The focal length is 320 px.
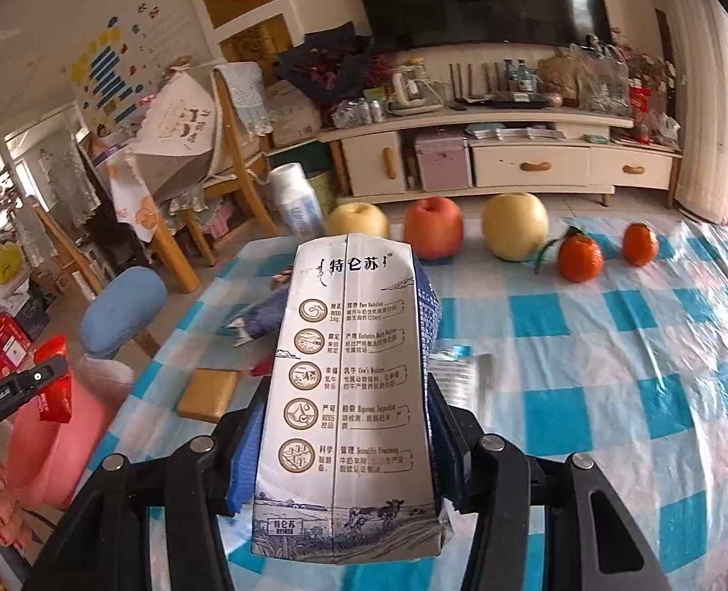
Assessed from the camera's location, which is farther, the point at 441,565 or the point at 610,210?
the point at 610,210

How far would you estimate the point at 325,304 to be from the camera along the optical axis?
0.12m

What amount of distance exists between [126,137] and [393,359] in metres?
1.78

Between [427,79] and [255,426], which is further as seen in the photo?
[427,79]

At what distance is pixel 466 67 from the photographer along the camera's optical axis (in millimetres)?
1183

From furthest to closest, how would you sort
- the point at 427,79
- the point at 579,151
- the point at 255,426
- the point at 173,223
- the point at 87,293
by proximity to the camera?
the point at 87,293 → the point at 173,223 → the point at 427,79 → the point at 579,151 → the point at 255,426

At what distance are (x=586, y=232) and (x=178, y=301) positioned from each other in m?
1.59

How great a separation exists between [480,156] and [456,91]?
419 mm

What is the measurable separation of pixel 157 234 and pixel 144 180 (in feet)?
0.84

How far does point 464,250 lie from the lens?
1.248 ft

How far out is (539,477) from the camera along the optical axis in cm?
6.4

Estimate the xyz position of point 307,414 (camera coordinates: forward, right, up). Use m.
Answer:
(0.093, -0.017, -0.037)

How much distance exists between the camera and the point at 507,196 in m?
0.31

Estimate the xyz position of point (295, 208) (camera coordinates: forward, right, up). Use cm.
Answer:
(38.2, -8.5, 11.0)

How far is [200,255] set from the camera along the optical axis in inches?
64.34

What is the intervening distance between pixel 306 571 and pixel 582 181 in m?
1.57

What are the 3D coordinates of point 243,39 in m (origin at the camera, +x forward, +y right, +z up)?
(1.188, -0.612, 1.370)

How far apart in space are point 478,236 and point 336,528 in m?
0.39

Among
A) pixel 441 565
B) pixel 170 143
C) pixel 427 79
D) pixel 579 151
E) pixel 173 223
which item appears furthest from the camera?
pixel 173 223

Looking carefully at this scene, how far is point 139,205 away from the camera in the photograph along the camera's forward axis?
1070 millimetres

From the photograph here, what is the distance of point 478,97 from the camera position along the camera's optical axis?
121.9 cm

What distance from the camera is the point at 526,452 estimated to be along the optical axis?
0.603 ft

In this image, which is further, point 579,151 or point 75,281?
point 75,281
